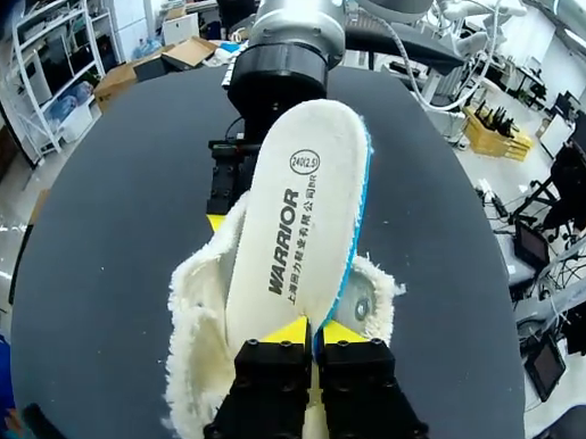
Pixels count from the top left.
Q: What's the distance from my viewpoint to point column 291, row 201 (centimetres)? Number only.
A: 12.1
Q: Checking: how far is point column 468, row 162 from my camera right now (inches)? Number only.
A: 58.4
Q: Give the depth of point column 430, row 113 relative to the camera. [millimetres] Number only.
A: 1293
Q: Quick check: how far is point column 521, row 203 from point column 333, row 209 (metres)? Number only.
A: 2.185
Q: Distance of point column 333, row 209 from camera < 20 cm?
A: Yes
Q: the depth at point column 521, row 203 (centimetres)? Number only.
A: 129.2
